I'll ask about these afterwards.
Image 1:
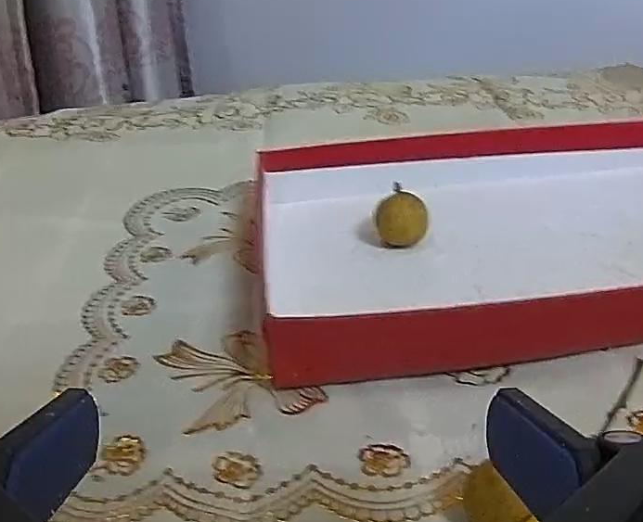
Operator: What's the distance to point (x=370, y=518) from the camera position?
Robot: Looks like 21.9 centimeters.
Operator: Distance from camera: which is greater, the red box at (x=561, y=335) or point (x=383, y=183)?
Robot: Farther: point (x=383, y=183)
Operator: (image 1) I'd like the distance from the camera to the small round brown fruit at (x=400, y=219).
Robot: About 36.0 centimeters from the camera.
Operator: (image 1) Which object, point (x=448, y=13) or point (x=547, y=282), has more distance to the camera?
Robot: Point (x=448, y=13) is more distant.
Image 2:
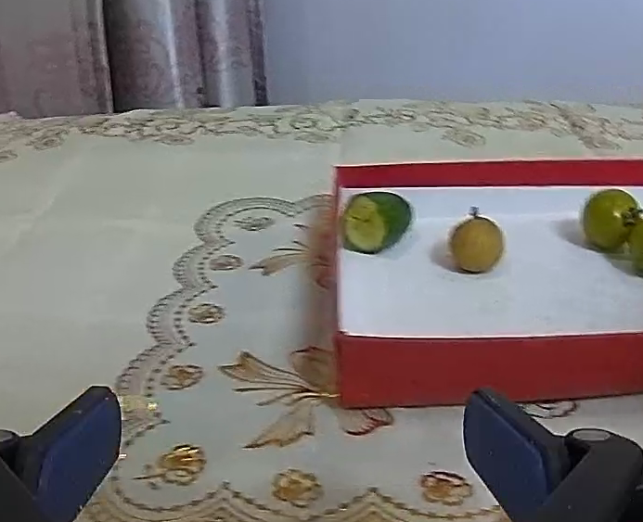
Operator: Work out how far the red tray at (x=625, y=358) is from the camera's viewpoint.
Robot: Estimated at 25.7 centimeters.
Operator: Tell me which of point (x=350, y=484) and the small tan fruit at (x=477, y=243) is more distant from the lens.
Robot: The small tan fruit at (x=477, y=243) lies farther out.
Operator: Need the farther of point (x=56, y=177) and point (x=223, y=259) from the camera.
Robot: Point (x=56, y=177) is further.
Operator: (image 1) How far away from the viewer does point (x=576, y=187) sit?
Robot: Depth: 42.5 centimeters.
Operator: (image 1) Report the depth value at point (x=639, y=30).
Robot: That's 107.4 centimeters.
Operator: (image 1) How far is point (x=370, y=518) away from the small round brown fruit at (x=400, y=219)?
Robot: roughly 17.9 centimeters
